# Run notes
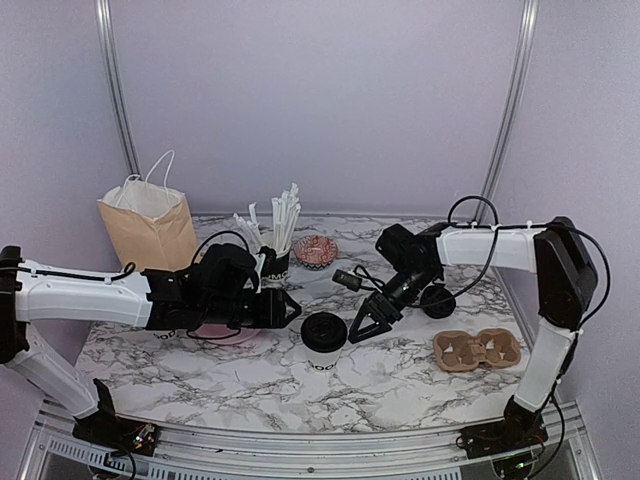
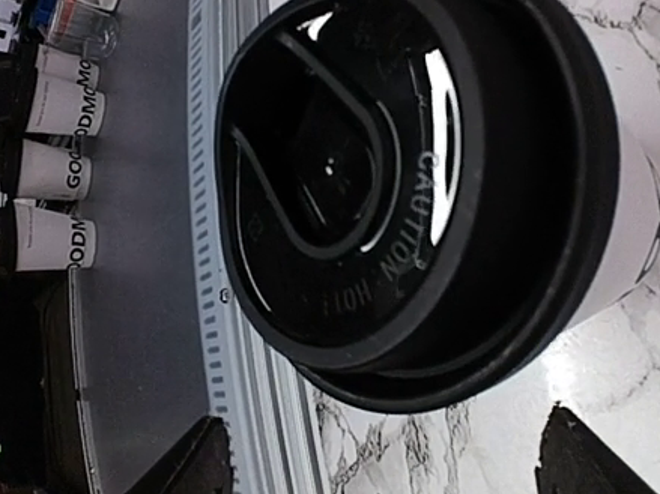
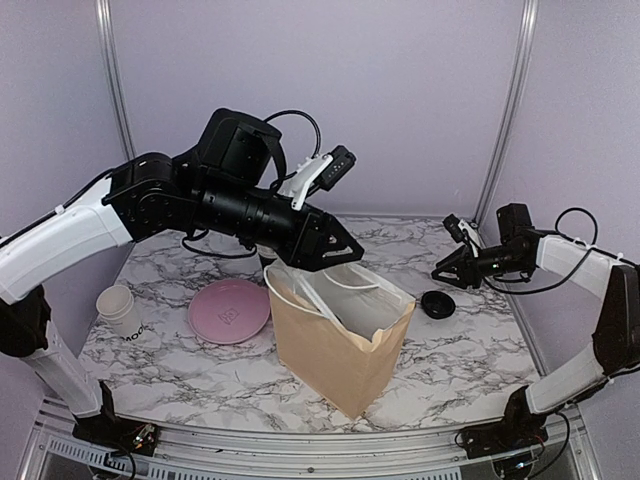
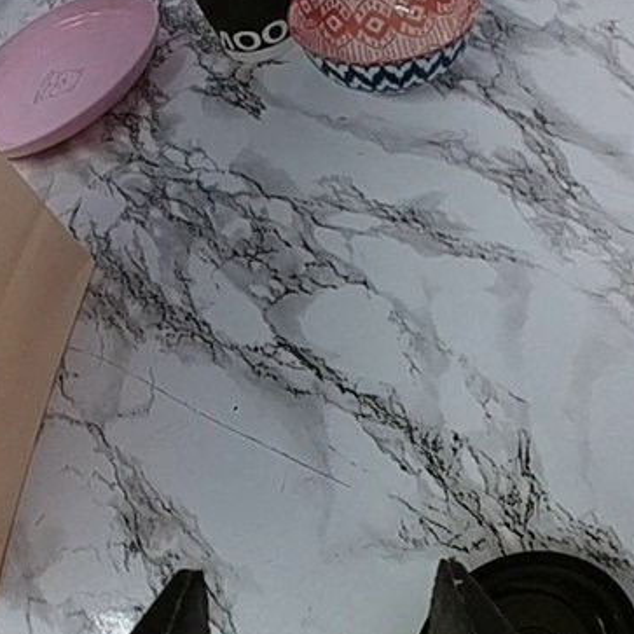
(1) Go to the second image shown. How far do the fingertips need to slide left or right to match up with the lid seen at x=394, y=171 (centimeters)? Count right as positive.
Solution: 0.1
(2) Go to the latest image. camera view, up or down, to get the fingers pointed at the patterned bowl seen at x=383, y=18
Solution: up
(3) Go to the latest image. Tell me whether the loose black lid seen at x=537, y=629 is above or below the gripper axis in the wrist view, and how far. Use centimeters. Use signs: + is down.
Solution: 11.8
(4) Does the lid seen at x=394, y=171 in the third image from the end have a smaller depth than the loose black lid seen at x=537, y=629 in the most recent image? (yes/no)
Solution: Yes
